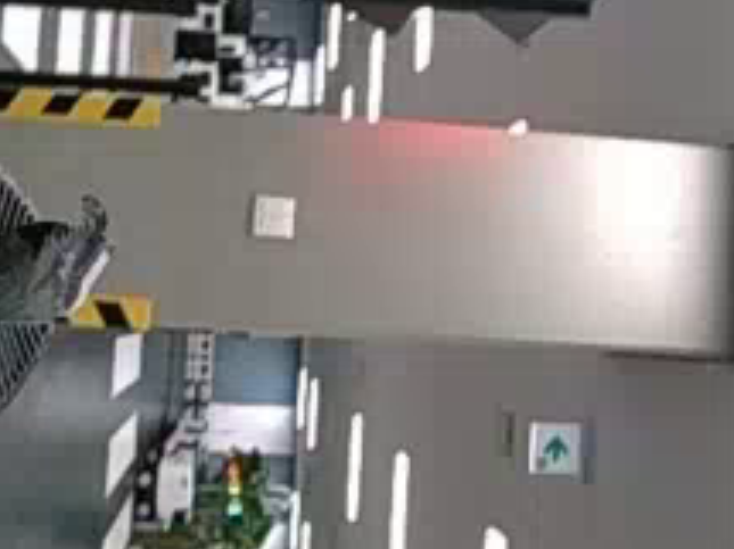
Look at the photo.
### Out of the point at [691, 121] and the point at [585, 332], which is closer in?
the point at [585, 332]

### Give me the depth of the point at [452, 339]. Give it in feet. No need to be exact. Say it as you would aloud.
eight feet

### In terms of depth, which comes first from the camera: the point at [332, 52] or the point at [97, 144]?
the point at [97, 144]

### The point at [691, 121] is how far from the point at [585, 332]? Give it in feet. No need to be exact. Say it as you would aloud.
three feet

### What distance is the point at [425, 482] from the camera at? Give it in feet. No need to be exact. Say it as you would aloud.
twenty feet

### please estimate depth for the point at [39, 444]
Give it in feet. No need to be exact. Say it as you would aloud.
thirteen feet

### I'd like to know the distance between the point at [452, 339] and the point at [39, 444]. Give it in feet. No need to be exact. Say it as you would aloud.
nine feet

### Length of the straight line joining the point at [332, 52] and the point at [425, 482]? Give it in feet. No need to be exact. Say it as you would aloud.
eighteen feet

